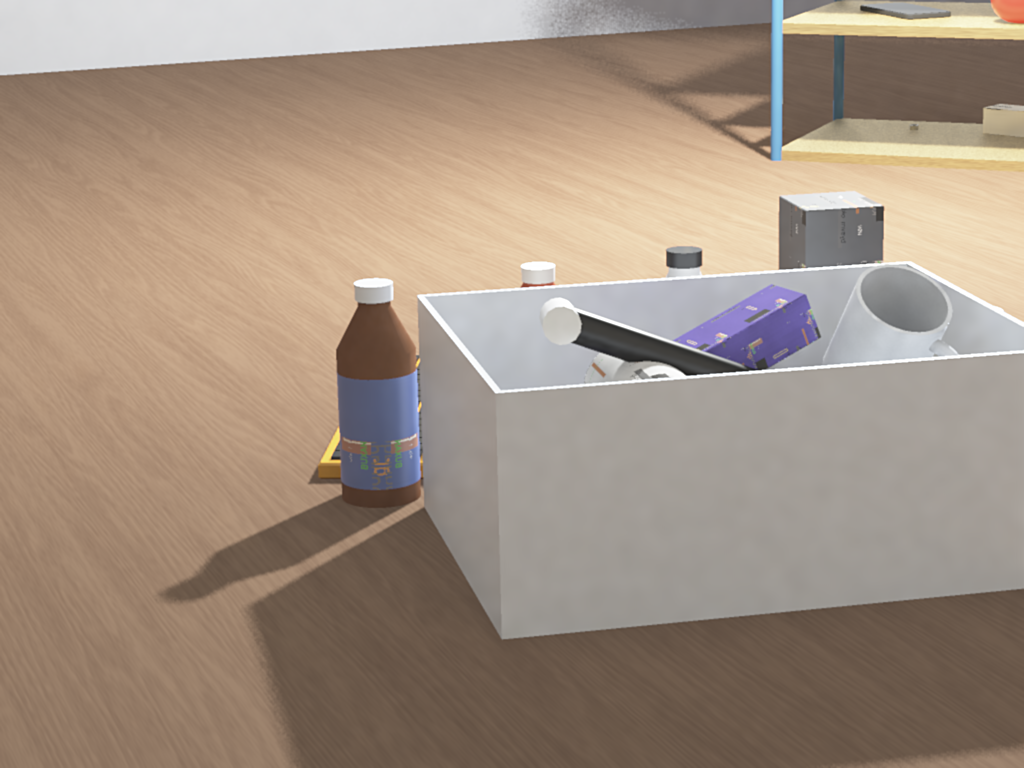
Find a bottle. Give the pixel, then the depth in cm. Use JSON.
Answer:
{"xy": [377, 403], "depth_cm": 184.8}

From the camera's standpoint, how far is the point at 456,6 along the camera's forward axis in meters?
4.839

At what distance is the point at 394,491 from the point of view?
186.9cm

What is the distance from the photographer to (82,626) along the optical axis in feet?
5.343

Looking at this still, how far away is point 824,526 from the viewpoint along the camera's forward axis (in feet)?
5.301

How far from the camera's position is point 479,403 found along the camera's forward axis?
1.603 metres

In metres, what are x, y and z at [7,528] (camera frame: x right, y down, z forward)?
(-0.390, 0.112, 1.842)

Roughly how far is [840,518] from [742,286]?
0.312 metres

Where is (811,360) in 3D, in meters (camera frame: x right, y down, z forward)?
(0.239, -0.019, 1.904)

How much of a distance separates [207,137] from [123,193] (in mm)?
487

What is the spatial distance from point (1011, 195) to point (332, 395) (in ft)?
4.057

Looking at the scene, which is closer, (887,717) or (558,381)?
(887,717)

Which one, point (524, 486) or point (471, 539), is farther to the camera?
point (471, 539)

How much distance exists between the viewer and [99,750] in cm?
142.3

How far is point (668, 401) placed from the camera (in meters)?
1.570

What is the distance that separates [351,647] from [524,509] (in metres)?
0.147

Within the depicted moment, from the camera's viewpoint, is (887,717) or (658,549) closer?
(887,717)

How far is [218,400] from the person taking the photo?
2.195 meters
